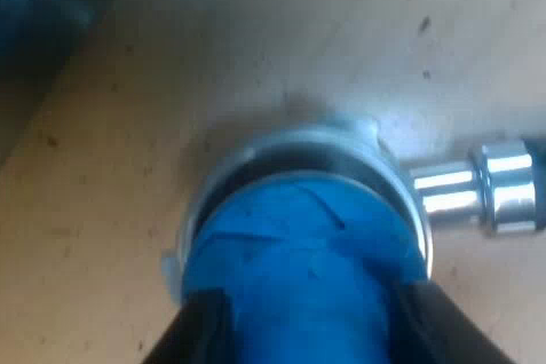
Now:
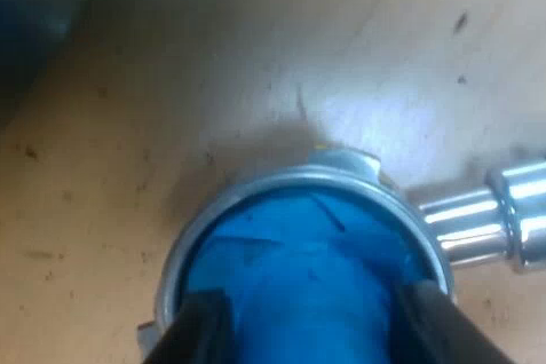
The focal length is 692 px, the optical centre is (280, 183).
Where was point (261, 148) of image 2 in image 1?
[253, 135]
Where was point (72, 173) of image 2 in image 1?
[88, 159]
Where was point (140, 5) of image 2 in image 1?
[146, 12]
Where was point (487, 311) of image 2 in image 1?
[455, 279]
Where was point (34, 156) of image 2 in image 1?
[55, 145]
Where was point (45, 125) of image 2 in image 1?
[64, 117]
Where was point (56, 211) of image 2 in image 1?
[74, 193]
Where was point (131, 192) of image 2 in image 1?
[139, 176]
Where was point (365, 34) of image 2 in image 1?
[342, 36]
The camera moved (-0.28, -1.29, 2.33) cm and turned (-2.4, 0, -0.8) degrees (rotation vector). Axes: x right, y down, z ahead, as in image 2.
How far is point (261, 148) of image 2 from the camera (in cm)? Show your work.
Match in image 1: (253, 135)
Lens distortion: small
With the camera's turn undone = (253, 135) rotated by (2.4, 0, 0.8) degrees = (254, 105)
Parallax in y = 105 - 148 = -43 px
Pixels from centre = 105 - 183 = -78 px
Depth = (focal length * move down - pixels from centre * move ahead) / parallax = (692 * (-1.29) - (-78) * 2.33) / (-43) = (-892.68 - (-181.74)) / (-43) = -710.94 / (-43) = 16.5 cm
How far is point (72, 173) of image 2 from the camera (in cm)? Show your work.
Match in image 1: (88, 159)
Lens distortion: small
With the camera's turn undone = (88, 159) rotated by (2.4, 0, 0.8) degrees = (88, 127)
Parallax in y = 127 - 173 = -46 px
Pixels from centre = 127 - 183 = -56 px
Depth = (focal length * move down - pixels from centre * move ahead) / parallax = (692 * (-1.29) - (-56) * 2.33) / (-46) = (-892.68 - (-130.48)) / (-46) = -762.2 / (-46) = 16.6 cm
